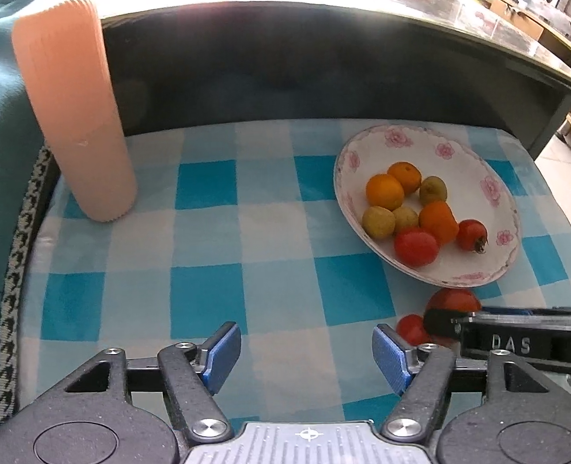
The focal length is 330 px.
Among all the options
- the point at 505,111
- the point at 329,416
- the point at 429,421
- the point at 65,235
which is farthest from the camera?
the point at 505,111

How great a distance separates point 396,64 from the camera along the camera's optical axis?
29.1 cm

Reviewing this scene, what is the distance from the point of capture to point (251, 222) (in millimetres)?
276

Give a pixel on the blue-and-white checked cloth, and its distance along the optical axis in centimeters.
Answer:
(221,265), 25.1 centimeters

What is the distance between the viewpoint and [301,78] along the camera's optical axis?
11.87 inches

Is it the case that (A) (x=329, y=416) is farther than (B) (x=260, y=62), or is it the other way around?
(B) (x=260, y=62)

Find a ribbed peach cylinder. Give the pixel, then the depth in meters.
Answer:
(73,106), 0.167 meters

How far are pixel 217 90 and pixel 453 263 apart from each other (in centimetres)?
27.1

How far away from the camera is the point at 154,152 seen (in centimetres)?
31.4

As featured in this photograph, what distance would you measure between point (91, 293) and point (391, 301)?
23.6 centimetres

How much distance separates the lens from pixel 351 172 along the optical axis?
0.289 m

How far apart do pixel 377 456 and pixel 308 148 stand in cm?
30.8

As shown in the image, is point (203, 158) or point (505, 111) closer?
point (203, 158)

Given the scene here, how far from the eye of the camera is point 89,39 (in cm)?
14.6

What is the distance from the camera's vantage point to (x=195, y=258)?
0.828 feet

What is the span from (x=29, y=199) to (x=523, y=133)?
606 mm

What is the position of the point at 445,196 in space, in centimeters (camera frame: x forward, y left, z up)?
(27.5, -14.5, 3.5)

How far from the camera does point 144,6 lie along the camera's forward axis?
8.30 inches

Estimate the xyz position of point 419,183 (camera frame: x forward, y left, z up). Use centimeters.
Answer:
(28.3, -12.2, 4.6)
